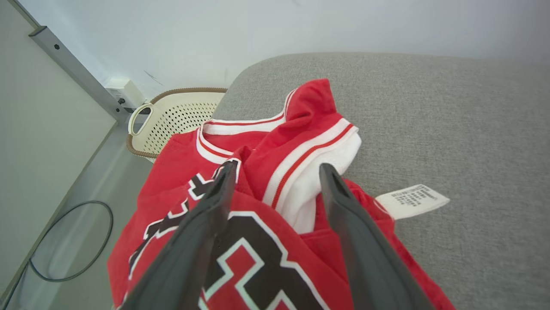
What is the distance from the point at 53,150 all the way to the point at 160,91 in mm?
302

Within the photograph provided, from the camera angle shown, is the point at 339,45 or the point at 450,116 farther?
the point at 339,45

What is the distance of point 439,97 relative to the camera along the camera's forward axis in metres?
0.197

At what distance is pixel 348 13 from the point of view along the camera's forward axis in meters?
0.341

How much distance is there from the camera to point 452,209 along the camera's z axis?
13.1 cm

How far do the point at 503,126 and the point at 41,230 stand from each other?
0.869 meters

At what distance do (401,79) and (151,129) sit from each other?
0.622 metres

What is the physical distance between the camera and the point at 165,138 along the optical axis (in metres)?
0.648

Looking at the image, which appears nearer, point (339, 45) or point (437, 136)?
point (437, 136)

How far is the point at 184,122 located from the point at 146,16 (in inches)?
12.07

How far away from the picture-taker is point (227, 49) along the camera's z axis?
450 mm

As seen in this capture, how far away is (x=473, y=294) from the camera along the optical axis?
0.105m

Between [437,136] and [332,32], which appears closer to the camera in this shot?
[437,136]

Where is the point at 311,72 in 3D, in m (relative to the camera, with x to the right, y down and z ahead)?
(0.047, -0.093, 0.258)

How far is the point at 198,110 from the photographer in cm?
62.9

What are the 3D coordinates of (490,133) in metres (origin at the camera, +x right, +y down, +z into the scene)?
(0.177, -0.012, 0.162)

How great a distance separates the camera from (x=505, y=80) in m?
0.210
